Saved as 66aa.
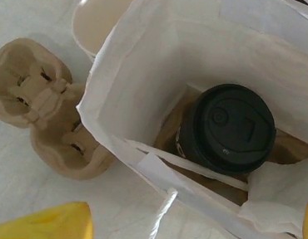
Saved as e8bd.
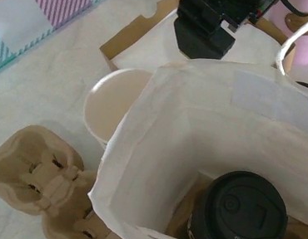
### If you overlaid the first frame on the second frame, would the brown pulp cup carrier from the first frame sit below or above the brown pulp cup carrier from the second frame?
above

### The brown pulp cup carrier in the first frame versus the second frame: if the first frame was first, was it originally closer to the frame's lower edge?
no

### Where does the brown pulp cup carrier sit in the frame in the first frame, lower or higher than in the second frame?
higher

